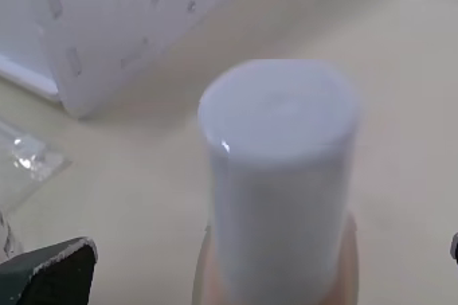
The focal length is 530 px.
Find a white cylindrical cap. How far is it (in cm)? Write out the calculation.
Position in the image: (277, 118)
Edge pixels: (214, 188), (347, 188)
Span in the image = 347 - 214 = 133 px
True span ≈ 2.0 cm
Depth = focal length · true span / span in the image = 530 · 2.0 / 133 = 8.0 cm
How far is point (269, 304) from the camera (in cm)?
9.8
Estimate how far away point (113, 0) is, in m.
0.225
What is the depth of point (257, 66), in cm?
8.1
